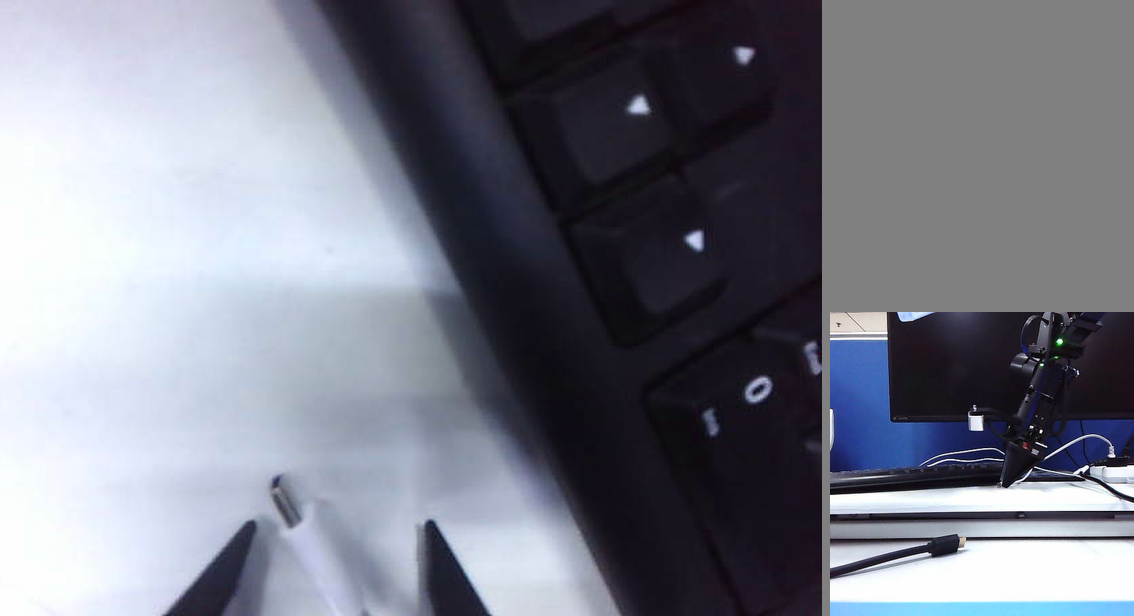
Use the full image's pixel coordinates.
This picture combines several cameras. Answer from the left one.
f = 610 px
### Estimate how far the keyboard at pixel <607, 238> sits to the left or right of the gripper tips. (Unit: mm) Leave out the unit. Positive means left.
-37

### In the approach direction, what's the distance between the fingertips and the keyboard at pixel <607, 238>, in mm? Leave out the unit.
14

